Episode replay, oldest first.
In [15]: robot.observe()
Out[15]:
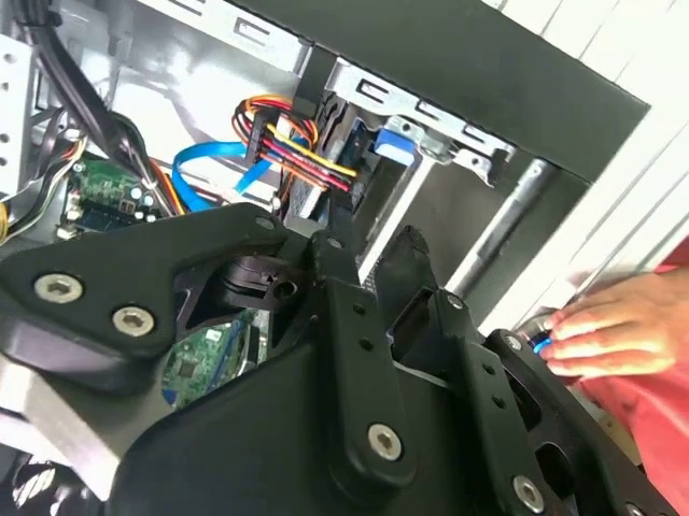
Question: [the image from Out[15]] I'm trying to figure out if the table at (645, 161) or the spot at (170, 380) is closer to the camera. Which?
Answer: table at (645, 161)

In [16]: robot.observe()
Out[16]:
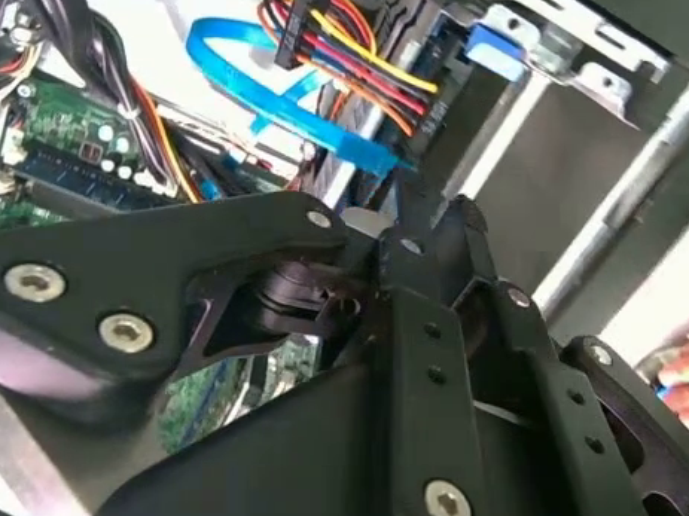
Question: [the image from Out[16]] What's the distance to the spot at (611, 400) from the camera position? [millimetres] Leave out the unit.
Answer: 107

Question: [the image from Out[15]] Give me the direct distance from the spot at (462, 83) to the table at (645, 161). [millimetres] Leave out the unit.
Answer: 313

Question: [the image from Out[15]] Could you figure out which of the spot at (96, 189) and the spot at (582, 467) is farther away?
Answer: spot at (96, 189)

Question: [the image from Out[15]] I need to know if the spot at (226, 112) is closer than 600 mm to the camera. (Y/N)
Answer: Y

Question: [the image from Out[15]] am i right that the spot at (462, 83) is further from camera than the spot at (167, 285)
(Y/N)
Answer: Y

